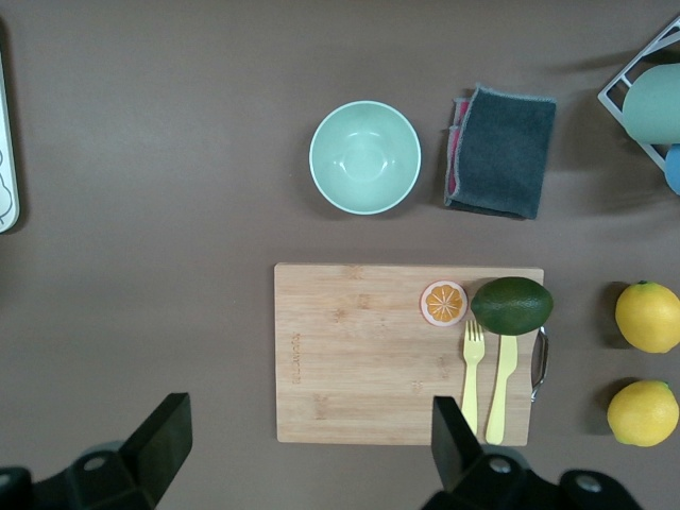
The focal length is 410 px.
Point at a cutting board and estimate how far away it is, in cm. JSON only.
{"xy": [362, 361], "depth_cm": 52.1}
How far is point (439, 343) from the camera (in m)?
0.52
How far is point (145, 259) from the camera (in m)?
0.52
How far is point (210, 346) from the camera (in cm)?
53.4
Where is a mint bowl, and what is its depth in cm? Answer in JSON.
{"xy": [364, 151], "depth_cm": 47.9}
